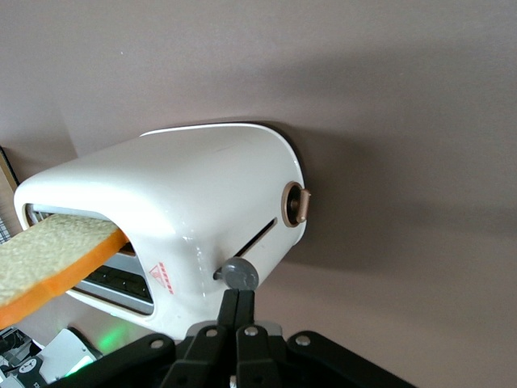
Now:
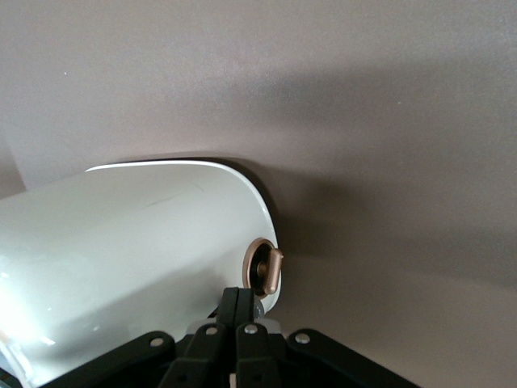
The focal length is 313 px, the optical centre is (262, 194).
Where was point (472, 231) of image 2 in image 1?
[454, 171]
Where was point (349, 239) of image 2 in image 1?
[361, 183]
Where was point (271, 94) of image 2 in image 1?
[302, 68]
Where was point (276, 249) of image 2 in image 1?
[304, 189]
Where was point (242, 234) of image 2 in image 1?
[281, 176]
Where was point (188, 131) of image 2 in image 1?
[231, 100]
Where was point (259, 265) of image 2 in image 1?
[292, 202]
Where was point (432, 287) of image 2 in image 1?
[424, 217]
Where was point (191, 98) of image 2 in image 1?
[234, 72]
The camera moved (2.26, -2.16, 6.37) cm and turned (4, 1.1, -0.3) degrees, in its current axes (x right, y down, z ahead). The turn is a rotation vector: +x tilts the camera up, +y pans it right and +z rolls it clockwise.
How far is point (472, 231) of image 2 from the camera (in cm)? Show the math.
Match in image 1: (454, 171)
Lens distortion: small
With the camera's turn undone = (454, 171) rotated by (-4, -1.1, 0.3) degrees = (445, 194)
Disparity in y = 194 - 231 = -37 px
Pixels from centre = 194 - 194 = 0 px
Depth = (focal length * move down - pixels from centre * move ahead) / disparity = (313 * (-2.16) - 0 * 6.37) / (-37) = (-676.08 - 0) / (-37) = -676.08 / (-37) = 18.3 cm
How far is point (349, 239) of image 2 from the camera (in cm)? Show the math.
Match in image 1: (361, 183)
Lens distortion: small
With the camera's turn undone = (361, 183) rotated by (-4, -1.1, 0.3) degrees = (354, 205)
Disparity in y = 205 - 239 = -34 px
Pixels from centre = 205 - 194 = 11 px
Depth = (focal length * move down - pixels from centre * move ahead) / disparity = (313 * (-2.16) - 11 * 6.37) / (-34) = (-676.08 - 70.07) / (-34) = -746.15 / (-34) = 21.9 cm
